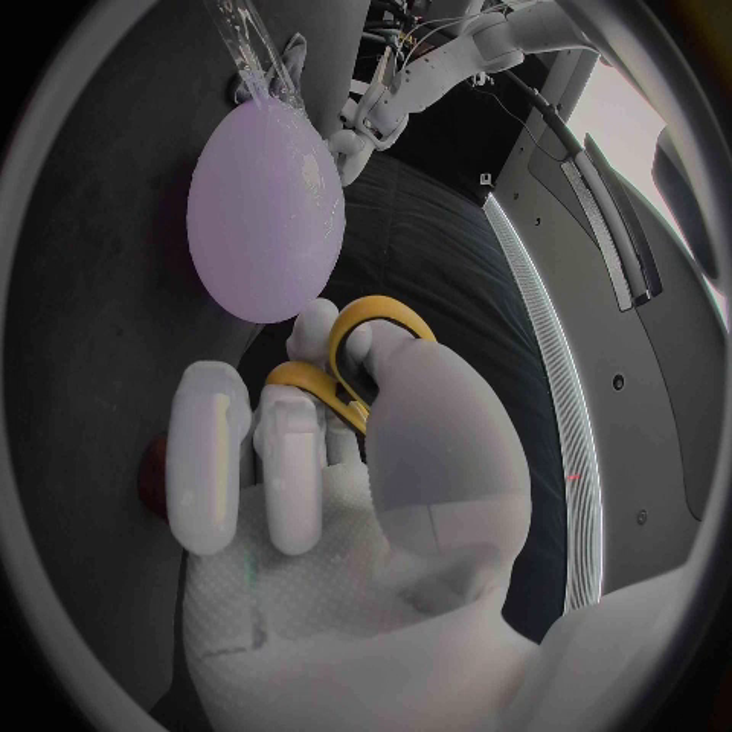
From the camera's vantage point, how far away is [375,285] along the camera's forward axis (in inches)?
38.70

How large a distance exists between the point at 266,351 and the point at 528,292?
1.955 meters

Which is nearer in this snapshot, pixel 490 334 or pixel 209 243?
pixel 209 243

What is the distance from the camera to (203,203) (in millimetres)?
108

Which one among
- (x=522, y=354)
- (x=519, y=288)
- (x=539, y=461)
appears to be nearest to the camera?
(x=539, y=461)

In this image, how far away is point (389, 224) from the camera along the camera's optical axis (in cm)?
126.0

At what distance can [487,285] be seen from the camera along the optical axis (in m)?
1.318

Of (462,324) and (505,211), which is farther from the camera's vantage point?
(505,211)

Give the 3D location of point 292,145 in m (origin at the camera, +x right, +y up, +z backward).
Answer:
(-0.049, 0.126, -0.110)

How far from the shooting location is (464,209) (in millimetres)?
1859

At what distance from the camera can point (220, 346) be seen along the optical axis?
269 mm

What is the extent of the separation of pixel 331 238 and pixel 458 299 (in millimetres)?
1170

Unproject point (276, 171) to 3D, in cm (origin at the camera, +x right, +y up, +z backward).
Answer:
(-5.7, 10.6, -11.0)

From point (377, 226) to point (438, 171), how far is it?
66.35 inches

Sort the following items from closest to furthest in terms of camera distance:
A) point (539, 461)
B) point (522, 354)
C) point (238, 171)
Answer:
point (238, 171) < point (539, 461) < point (522, 354)

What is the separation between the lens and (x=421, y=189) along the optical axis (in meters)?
1.737

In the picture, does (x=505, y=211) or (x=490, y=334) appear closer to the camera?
(x=490, y=334)

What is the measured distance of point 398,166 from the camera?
189.6 centimetres

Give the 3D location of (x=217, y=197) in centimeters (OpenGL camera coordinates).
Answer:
(-10.1, 9.5, -10.6)

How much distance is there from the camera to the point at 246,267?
140mm

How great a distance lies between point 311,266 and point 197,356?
0.190 metres

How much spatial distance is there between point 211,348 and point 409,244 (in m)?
1.259
